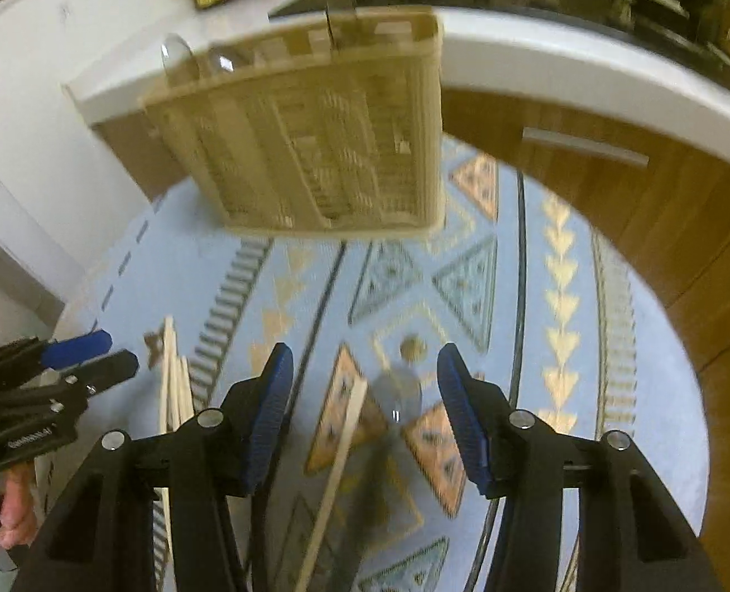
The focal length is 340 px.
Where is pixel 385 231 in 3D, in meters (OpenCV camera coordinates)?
(0.015, -0.047, 0.246)

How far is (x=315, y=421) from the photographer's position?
0.660 ft

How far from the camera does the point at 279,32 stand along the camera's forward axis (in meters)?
0.173

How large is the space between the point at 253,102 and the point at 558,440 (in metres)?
0.194

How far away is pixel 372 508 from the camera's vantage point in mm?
171

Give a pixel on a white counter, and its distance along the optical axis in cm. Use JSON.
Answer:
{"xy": [563, 53], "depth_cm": 18.6}

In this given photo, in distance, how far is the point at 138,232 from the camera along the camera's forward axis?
315mm

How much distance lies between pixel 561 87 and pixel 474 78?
0.077 m

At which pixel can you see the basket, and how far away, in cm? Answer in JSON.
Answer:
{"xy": [312, 142], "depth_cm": 17.9}

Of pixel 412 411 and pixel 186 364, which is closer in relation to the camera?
pixel 412 411

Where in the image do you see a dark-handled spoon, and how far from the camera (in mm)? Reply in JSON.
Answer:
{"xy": [397, 399], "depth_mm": 200}

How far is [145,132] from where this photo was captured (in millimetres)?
391

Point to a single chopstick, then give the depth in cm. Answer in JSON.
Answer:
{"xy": [335, 471], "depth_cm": 18.5}

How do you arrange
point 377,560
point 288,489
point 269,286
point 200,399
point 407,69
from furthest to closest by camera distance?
point 269,286, point 200,399, point 288,489, point 377,560, point 407,69

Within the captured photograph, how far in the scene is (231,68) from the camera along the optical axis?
197 millimetres

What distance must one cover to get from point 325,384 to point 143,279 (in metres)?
0.213

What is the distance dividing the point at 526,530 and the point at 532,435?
1.12 inches

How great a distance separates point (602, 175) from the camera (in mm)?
291

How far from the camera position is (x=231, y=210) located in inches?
10.12

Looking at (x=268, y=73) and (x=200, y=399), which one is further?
(x=200, y=399)

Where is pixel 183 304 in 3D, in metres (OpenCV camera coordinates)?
(-0.151, 0.009, 0.259)

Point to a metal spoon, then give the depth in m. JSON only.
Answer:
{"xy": [177, 56], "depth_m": 0.174}
